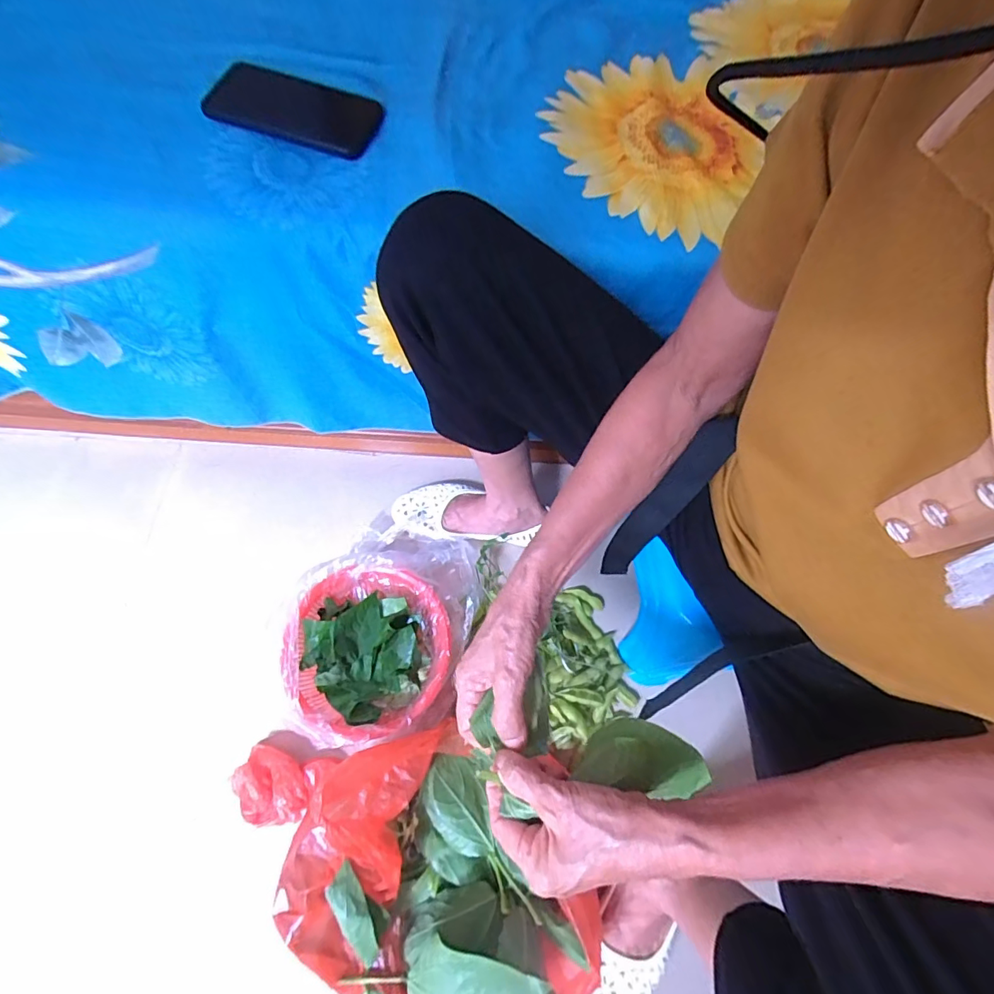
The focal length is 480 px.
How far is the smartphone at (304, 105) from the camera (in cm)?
44.4
